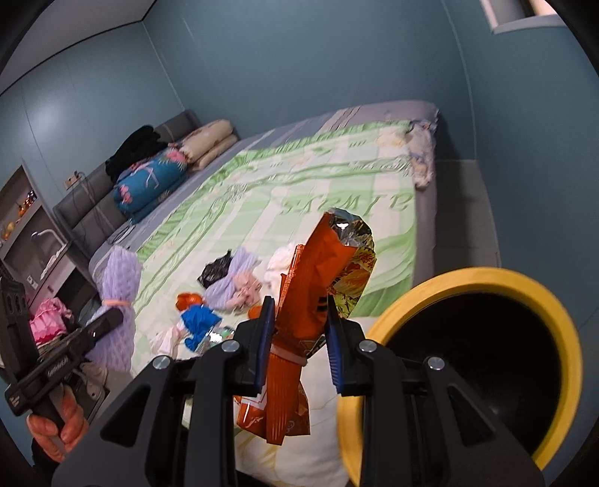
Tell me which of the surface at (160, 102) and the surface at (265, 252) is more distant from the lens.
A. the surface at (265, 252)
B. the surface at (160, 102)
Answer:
B. the surface at (160, 102)
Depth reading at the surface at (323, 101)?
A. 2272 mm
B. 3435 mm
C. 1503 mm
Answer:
C. 1503 mm
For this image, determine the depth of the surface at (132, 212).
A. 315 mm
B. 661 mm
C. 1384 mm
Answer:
C. 1384 mm
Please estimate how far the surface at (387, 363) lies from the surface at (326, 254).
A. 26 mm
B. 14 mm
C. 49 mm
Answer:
C. 49 mm
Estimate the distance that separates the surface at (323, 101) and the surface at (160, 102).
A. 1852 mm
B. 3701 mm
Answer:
A. 1852 mm
